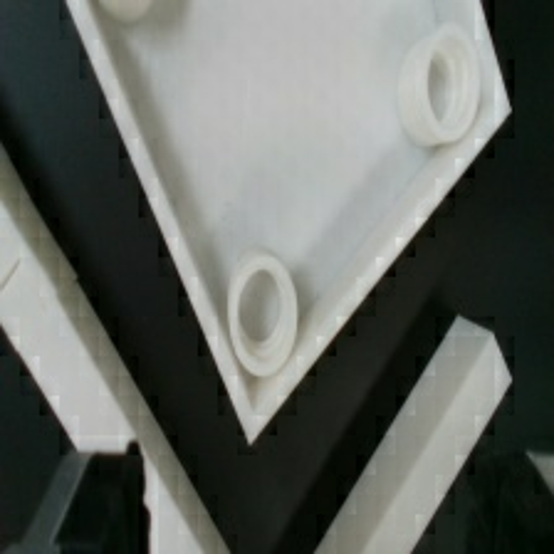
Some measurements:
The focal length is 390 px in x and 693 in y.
<question>In three-dimensional space, how far apart are point column 525, row 119 and point column 87, row 421? A rough figure will do.</question>
<answer>Looks like 0.26m.</answer>
<question>Looking at this photo, what's the depth of the white bar @ column 434, row 434? A rough figure will do.</question>
<answer>Depth: 0.21m.</answer>
<question>Depth check: is point column 137, row 105 in front of point column 451, row 201 from the camera's point of view? True or false?</question>
<answer>true</answer>
<question>How far off is point column 463, row 65 from whoever took this picture? A rough figure will do.</question>
<answer>0.20m from the camera.</answer>
<question>What's the range from the camera to point column 525, row 119? A rough figure will do.</question>
<answer>It's about 0.24m away.</answer>
<question>Give me the range from the camera to point column 149, row 345. A rough figure will do.</question>
<answer>0.20m, roughly.</answer>
<question>Tell me the distance from the viewpoint to point column 441, row 310. A rough figure will do.</question>
<answer>I'd say 0.23m.</answer>
<question>What's the z-distance of point column 87, row 421 from the camera? A rough figure will do.</question>
<answer>I'd estimate 0.17m.</answer>
